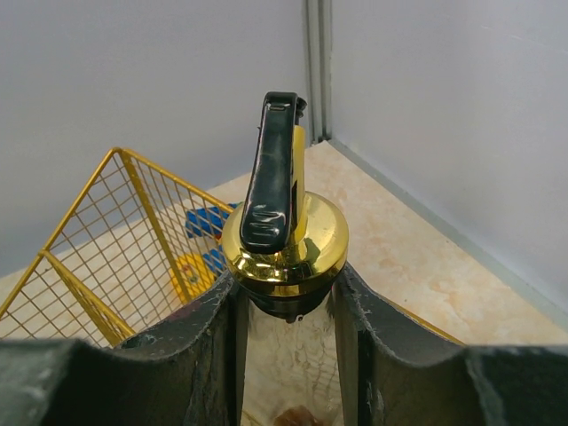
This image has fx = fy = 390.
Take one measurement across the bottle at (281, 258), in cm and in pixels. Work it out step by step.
Physical size ≈ 3.4 cm
Edges: (226, 257), (346, 260)
Apparent size = √((346 − 226)² + (260 − 257)²) = 120 px
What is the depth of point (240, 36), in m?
0.530
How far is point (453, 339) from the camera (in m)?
0.384
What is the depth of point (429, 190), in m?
0.535
